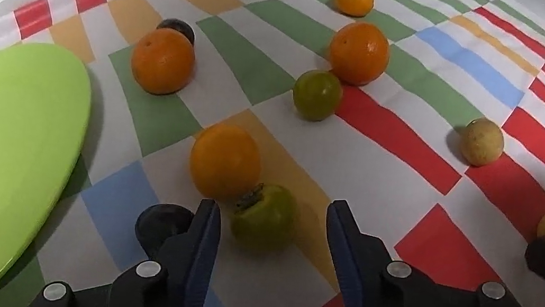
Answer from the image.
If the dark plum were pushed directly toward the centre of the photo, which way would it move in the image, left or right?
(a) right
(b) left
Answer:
a
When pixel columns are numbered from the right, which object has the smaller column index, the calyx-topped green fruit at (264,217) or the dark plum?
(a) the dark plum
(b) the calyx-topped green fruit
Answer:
b
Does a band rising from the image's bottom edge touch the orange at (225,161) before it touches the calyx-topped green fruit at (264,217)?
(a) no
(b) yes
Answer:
a
